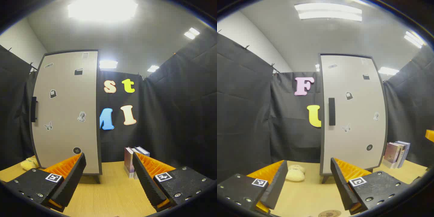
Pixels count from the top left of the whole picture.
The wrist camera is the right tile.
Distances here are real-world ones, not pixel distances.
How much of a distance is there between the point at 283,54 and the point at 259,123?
8.059ft

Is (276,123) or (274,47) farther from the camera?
(274,47)

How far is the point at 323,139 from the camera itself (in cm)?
44.8

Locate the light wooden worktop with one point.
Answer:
[306,195]

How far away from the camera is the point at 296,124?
44.34 inches

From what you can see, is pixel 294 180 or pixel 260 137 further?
pixel 260 137

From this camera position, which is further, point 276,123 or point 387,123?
point 276,123

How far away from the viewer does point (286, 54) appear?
224.0 centimetres

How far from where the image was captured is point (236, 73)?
576 millimetres

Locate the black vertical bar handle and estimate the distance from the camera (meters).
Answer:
(331,111), 0.446 meters

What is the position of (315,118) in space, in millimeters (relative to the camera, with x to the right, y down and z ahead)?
(-129, 145, 1204)

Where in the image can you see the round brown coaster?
(329,213)

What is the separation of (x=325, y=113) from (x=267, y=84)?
1146 millimetres

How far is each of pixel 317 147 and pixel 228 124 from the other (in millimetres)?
1001

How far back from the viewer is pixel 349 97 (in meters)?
0.461

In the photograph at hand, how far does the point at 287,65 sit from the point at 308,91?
7.143 ft

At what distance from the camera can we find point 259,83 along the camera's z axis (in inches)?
38.00

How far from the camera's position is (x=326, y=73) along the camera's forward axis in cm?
48.7

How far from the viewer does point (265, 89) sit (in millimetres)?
1084

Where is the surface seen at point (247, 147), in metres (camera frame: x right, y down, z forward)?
(-0.731, 0.440, 0.624)
